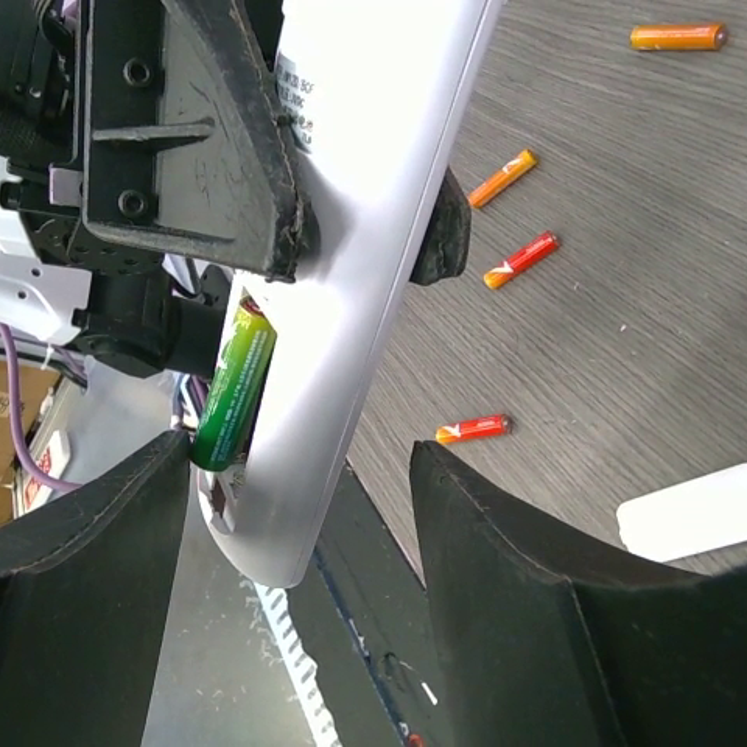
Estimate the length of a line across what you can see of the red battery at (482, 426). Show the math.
Actual size ≈ 4.4 cm
Edges: (435, 435), (511, 422)
Apparent size = sqrt((511 - 435)^2 + (435 - 422)^2) = 77 px
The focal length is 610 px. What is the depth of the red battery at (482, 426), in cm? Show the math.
Distance = focal length * actual size / apparent size = 610 * 4.4 / 77 = 34.9 cm
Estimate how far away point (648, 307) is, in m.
0.28
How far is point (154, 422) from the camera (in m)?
0.64
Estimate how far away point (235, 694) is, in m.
0.44
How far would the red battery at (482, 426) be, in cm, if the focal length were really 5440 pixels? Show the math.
Distance = focal length * actual size / apparent size = 5440 * 4.4 / 77 = 310.9 cm
